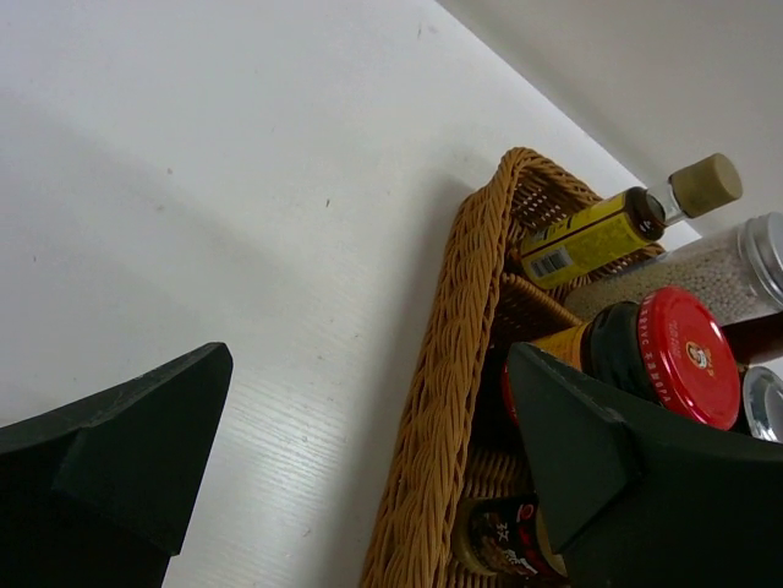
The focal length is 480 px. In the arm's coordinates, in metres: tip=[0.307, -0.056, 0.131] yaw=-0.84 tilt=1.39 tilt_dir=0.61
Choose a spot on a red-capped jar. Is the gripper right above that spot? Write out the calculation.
Red-capped jar: at (662, 349)
Going straight down, the gripper lands at: (247, 424)
Gap right in the image ≈ 0.123 m
Gap up in the image ≈ 0.017 m
Image right, in the arm's axes = (cos(yaw), sin(yaw)) = (cos(-0.84), sin(-0.84)) = (0.667, -0.745)
Image up, in the arm's axes = (-sin(yaw), cos(yaw)) = (0.745, 0.667)
Move = gap right × image right + gap up × image up = 0.123 × (0.667, -0.745) + 0.017 × (0.745, 0.667) = (0.095, -0.080) m
Target = tip + move = (0.307, -0.056) + (0.095, -0.080) = (0.402, -0.136) m
Distance to move = √(0.095² + (-0.080)²) = 0.124 m
Lined up (within 0.02 m)? 0.124 ≥ 0.02, so no
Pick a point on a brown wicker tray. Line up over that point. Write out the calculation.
Brown wicker tray: at (485, 306)
Going straight down, the gripper lands at: (247, 424)
Gap right in the image ≈ 0.105 m
Gap up in the image ≈ 0.067 m
Image right, in the arm's axes = (cos(yaw), sin(yaw)) = (cos(-0.84), sin(-0.84)) = (0.667, -0.745)
Image up, in the arm's axes = (-sin(yaw), cos(yaw)) = (0.745, 0.667)
Move = gap right × image right + gap up × image up = 0.105 × (0.667, -0.745) + 0.067 × (0.745, 0.667) = (0.120, -0.034) m
Target = tip + move = (0.307, -0.056) + (0.120, -0.034) = (0.427, -0.090) m
Distance to move = √(0.120² + (-0.034)²) = 0.125 m
Lined up to begin with (within 0.02 m)? 0.125 ≥ 0.02, so no
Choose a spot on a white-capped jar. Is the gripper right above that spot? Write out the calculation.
White-capped jar: at (732, 268)
Going straight down, the gripper lands at: (247, 424)
Gap right in the image ≈ 0.234 m
Gap up in the image ≈ 0.093 m
Image right, in the arm's axes = (cos(yaw), sin(yaw)) = (cos(-0.84), sin(-0.84)) = (0.667, -0.745)
Image up, in the arm's axes = (-sin(yaw), cos(yaw)) = (0.745, 0.667)
Move = gap right × image right + gap up × image up = 0.234 × (0.667, -0.745) + 0.093 × (0.745, 0.667) = (0.225, -0.112) m
Target = tip + move = (0.307, -0.056) + (0.225, -0.112) = (0.532, -0.168) m
Distance to move = √(0.225² + (-0.112)²) = 0.251 m
Lined up (within 0.02 m)? 0.251 ≥ 0.02, so no
